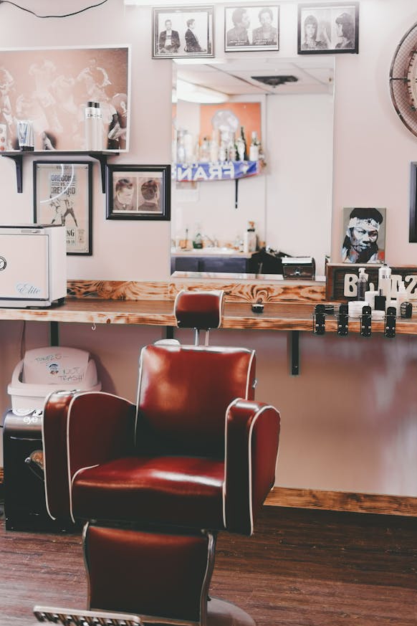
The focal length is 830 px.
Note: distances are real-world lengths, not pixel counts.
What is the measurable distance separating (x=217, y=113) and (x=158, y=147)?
13.8 feet

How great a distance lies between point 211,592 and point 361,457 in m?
1.27

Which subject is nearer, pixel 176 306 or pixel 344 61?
pixel 176 306

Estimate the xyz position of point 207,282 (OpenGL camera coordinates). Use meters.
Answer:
(-0.01, 0.16, -4.25)

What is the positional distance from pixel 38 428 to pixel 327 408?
1431 mm

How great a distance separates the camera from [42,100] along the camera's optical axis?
14.2ft

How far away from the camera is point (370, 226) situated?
404cm

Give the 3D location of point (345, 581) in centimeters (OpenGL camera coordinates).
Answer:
(55, -108, -336)

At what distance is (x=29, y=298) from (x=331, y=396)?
1.57m

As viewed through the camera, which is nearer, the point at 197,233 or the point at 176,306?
the point at 176,306

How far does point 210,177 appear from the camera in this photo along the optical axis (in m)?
7.94

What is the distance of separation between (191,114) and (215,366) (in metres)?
5.59

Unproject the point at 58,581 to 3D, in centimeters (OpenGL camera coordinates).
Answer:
(-60, -107, -333)

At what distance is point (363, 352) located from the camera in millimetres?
4135

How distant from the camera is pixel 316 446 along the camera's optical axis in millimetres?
4234

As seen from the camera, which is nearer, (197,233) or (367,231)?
(367,231)

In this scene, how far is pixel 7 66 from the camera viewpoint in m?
4.35

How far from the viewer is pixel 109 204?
14.2ft

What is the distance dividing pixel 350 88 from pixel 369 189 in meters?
0.49

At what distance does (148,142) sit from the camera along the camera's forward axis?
14.0 ft

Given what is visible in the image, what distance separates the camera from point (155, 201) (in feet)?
14.1

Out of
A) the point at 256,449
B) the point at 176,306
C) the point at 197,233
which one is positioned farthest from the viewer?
the point at 197,233

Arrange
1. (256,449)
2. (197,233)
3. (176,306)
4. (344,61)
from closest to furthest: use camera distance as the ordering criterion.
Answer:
(256,449)
(176,306)
(344,61)
(197,233)
